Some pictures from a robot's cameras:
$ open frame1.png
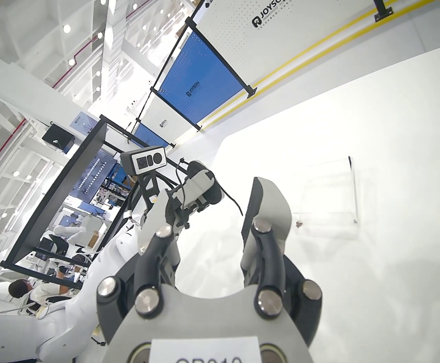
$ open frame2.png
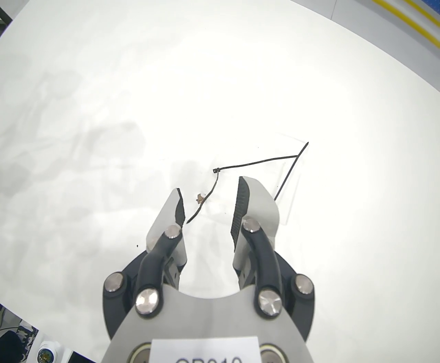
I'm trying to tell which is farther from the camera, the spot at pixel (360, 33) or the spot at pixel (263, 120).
spot at pixel (360, 33)

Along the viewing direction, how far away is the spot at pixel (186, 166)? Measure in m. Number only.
0.22

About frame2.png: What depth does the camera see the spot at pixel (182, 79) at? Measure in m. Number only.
0.24

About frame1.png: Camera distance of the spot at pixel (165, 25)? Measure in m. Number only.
4.40

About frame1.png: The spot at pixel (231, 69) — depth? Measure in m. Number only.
2.32

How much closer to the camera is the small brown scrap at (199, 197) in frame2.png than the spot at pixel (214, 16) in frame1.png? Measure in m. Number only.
1.56

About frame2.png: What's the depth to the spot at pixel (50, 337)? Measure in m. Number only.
0.18

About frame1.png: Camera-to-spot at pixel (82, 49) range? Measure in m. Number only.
3.74

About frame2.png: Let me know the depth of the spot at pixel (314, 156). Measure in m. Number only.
0.23

